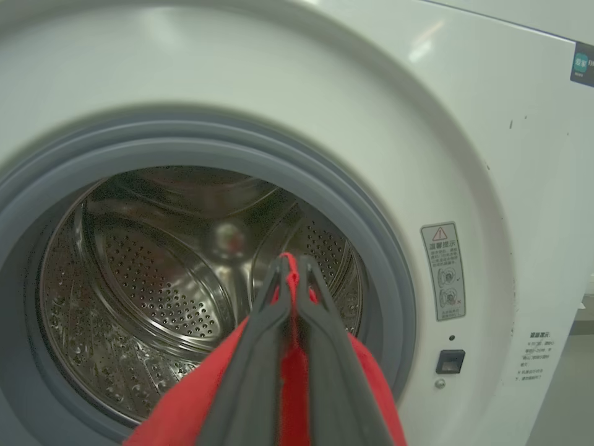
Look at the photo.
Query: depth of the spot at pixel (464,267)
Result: About 205 millimeters.
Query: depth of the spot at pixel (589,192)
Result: About 185 millimeters.
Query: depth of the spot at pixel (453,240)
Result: About 199 millimeters.
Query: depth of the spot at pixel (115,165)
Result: About 164 millimeters.
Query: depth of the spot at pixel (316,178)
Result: About 174 millimeters.
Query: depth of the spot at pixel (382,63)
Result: About 157 millimeters.
